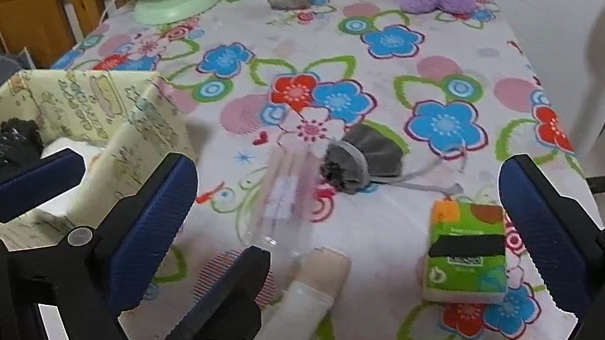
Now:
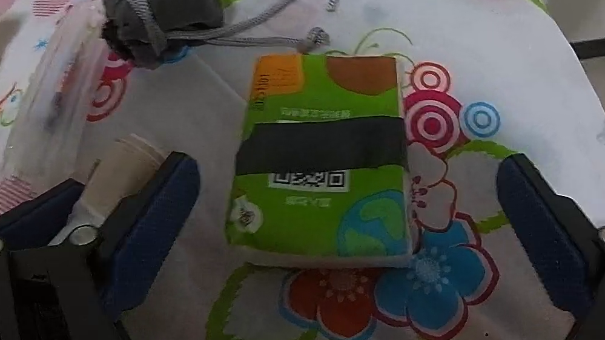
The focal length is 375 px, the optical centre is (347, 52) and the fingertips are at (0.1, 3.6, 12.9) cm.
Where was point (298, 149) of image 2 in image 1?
[461, 246]
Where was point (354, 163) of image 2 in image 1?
[485, 254]
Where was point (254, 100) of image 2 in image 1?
[436, 223]
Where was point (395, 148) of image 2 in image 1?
[502, 248]
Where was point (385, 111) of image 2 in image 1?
[498, 232]
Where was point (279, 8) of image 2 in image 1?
[430, 167]
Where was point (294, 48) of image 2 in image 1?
[442, 193]
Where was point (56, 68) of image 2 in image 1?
[291, 188]
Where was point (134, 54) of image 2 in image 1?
[345, 186]
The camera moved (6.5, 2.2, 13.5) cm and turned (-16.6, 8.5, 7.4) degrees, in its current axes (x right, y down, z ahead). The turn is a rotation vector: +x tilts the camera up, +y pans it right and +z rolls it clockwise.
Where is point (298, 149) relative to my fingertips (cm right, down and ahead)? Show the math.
In image 1: (461, 246)
Lens distortion: too large to triangulate
Depth ≈ 11.0 cm
Right of the camera = (x − centre x) × depth / focal length = (298 − 347) × 11.0 / 375 = -1.4 cm
Down from the camera = (y − centre y) × depth / focal length = (149 − 52) × 11.0 / 375 = 2.8 cm
Offset = (right, down, depth) − fingertips = (-1.4, 2.8, 11.0) − (0.1, 3.6, 12.9) = (-1.5, -0.8, -1.9) cm
Between the fingers? maybe
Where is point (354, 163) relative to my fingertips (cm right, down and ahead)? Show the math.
In image 1: (485, 254)
Lens distortion: too large to triangulate
Depth ≈ 10.6 cm
Right of the camera ≈ 0.2 cm
Down from the camera ≈ 3.3 cm
Offset = (right, down, depth) − fingertips = (0.2, 3.3, 10.6) − (0.1, 3.6, 12.9) = (0.1, -0.3, -2.3) cm
Between the fingers? yes
